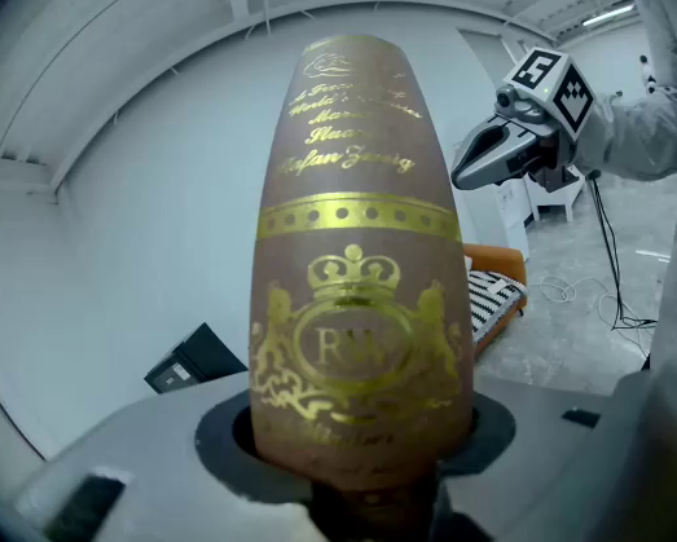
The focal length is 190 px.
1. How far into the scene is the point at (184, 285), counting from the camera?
1131 mm
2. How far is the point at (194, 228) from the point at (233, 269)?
365 mm
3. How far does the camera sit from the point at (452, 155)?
1242 mm
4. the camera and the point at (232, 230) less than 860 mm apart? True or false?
False
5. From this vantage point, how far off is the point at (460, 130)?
1192 mm
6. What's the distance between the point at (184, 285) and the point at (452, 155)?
2153 mm
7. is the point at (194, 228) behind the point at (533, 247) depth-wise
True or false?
False
